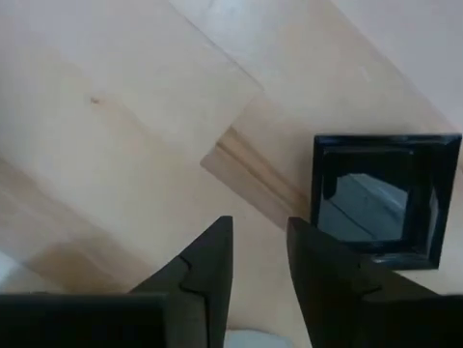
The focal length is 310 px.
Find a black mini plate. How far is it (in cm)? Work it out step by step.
Location: (383, 175)
Edge pixels: (312, 196), (449, 203)
Span in pixels = √((449 − 312)² + (203 − 196)²) = 137 px
True span ≈ 6.4 cm
Distance from the camera = focal length × true span ÷ span in pixels = 310 × 6.4 ÷ 137 = 14.5 cm
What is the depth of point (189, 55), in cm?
13.0
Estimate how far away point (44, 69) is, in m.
0.13
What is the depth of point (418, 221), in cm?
14.5
